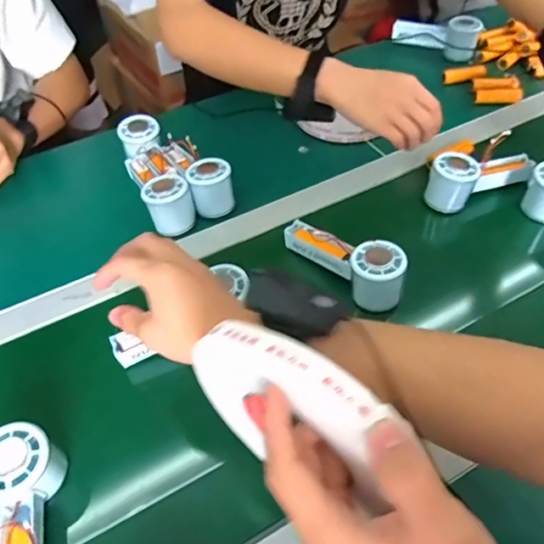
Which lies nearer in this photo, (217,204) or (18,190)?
(217,204)

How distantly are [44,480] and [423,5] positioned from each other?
1.374 m

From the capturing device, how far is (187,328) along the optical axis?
38.2 centimetres

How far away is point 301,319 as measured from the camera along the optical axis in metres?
0.325

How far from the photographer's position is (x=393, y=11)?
1465 millimetres

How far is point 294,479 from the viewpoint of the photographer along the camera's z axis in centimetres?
21.8

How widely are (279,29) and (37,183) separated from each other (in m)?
0.472

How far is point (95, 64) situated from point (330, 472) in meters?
1.628

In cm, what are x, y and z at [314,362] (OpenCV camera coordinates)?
(2.1, 4.4, 23.2)

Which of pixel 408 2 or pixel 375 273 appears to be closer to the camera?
pixel 375 273

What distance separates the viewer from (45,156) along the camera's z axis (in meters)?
0.781

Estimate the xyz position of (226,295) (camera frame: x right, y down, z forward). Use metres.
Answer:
(-0.039, 0.020, 0.411)

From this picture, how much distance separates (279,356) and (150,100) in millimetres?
1220

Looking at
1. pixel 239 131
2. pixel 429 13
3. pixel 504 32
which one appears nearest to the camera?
pixel 239 131

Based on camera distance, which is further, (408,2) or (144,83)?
(408,2)

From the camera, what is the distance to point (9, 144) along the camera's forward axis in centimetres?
70.5

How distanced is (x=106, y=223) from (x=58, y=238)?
3.54 inches

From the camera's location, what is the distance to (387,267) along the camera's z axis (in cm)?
49.8

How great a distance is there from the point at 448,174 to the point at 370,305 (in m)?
0.201

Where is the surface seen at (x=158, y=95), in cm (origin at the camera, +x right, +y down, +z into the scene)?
(-29.2, -45.3, 122.6)

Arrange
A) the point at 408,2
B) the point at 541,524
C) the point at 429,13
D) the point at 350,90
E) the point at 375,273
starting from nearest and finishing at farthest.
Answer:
1. the point at 541,524
2. the point at 375,273
3. the point at 350,90
4. the point at 429,13
5. the point at 408,2

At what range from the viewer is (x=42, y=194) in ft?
2.482

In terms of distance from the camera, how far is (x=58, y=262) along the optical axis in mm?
731
